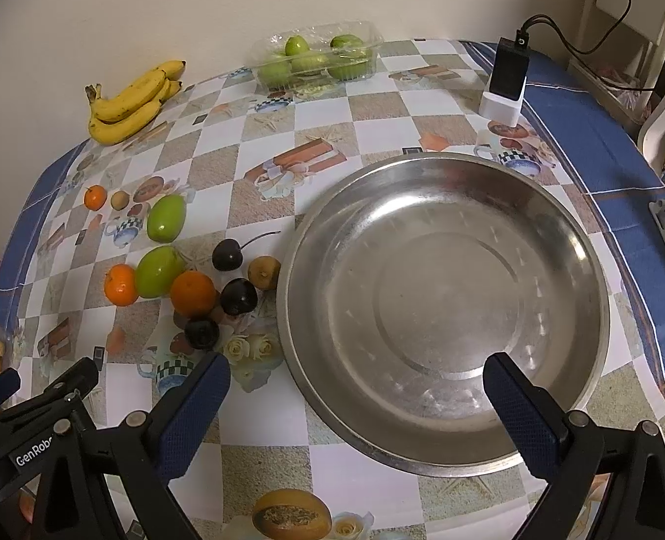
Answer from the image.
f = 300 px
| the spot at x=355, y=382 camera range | 18.7 cm |
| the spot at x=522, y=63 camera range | 21.4 cm |
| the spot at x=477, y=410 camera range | 16.6 cm |
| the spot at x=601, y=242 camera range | 19.6 cm |
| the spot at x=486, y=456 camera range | 12.9 cm |
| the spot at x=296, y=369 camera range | 16.7 cm |
